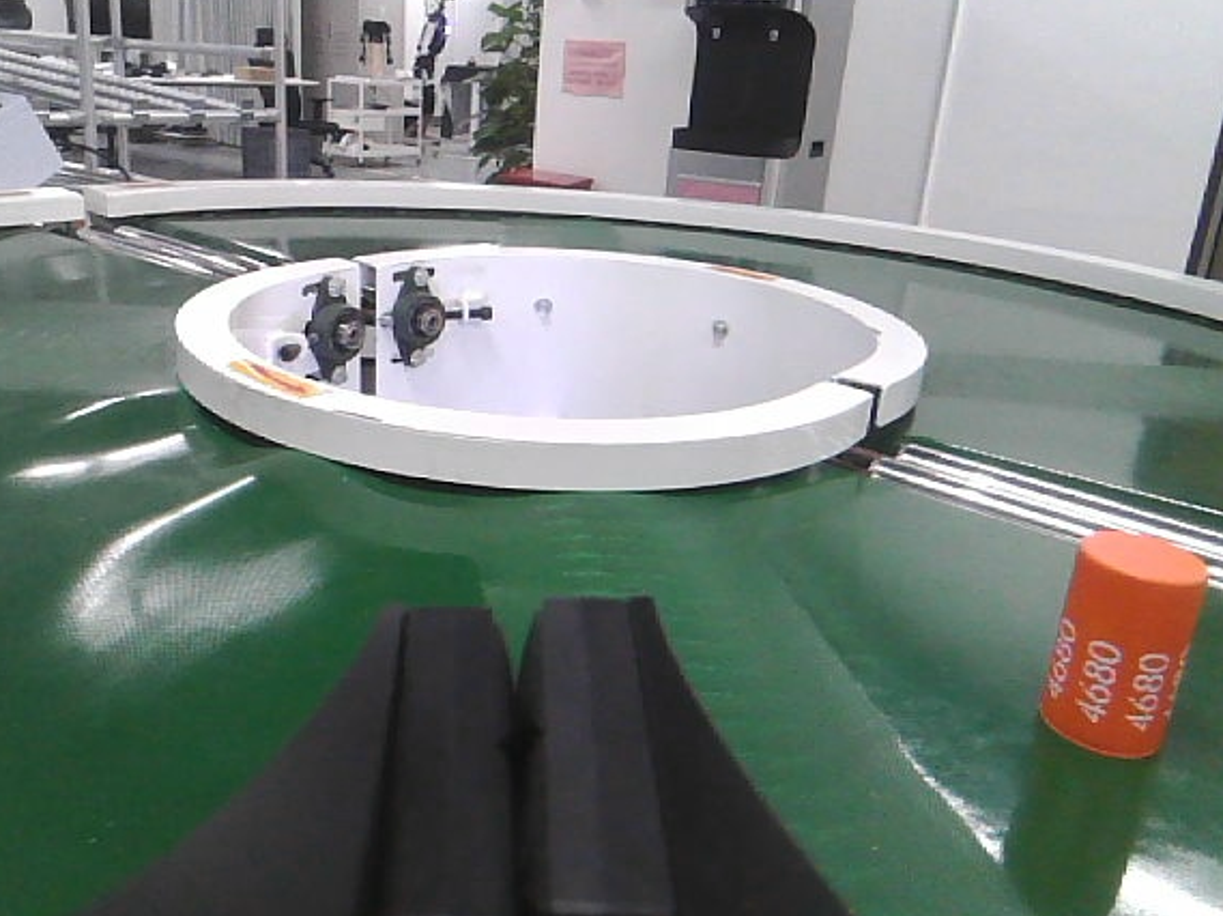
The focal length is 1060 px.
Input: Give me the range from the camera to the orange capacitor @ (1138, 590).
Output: The orange capacitor @ (1138, 590) sits about 391 millimeters away.
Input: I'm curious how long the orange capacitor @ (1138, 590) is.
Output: I'd guess 85 millimeters.
